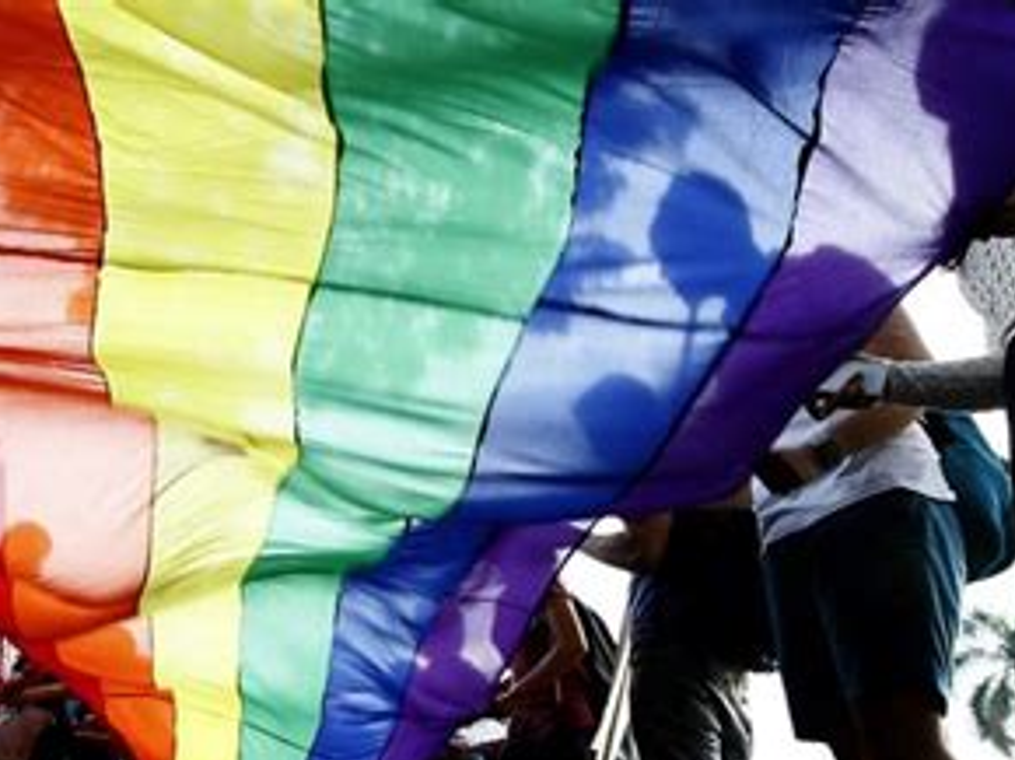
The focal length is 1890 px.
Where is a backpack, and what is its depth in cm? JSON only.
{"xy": [974, 492], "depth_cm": 331.8}
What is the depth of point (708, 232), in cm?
249.1
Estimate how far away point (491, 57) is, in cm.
249.2
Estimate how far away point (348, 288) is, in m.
2.699
